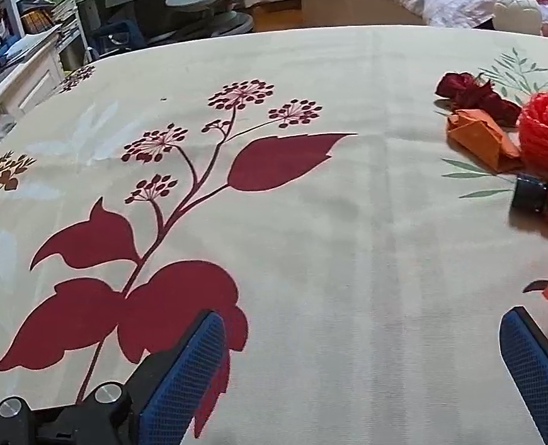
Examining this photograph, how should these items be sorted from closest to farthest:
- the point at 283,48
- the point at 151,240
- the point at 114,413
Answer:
the point at 114,413 < the point at 151,240 < the point at 283,48

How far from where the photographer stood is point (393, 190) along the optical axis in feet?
0.68

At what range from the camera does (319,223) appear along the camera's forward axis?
0.655 ft

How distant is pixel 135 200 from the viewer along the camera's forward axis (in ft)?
0.80

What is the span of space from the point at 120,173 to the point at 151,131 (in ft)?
0.17

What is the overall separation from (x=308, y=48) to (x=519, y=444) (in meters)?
0.38

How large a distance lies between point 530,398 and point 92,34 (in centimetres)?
218.5

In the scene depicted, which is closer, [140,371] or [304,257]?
[140,371]

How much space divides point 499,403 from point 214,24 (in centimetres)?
259.0

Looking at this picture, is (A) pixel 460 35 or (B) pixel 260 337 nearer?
(B) pixel 260 337

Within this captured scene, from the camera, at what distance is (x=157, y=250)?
20.8 centimetres

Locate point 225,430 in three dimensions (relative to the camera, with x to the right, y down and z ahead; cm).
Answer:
(-2.3, 7.9, 13.5)

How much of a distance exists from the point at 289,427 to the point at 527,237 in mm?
145

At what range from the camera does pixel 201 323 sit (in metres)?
0.11

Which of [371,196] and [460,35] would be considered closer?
[371,196]

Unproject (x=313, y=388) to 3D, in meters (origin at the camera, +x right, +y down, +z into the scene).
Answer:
(0.013, 0.064, 0.141)

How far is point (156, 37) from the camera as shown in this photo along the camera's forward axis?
7.989 feet

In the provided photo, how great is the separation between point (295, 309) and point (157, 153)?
166 millimetres

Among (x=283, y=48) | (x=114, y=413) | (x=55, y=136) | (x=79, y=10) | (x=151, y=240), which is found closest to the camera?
(x=114, y=413)

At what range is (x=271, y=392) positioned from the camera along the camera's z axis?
0.467 feet

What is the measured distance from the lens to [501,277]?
6.08 inches

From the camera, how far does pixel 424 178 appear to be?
0.683ft

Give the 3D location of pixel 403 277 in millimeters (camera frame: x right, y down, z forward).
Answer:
(57, 25, 167)
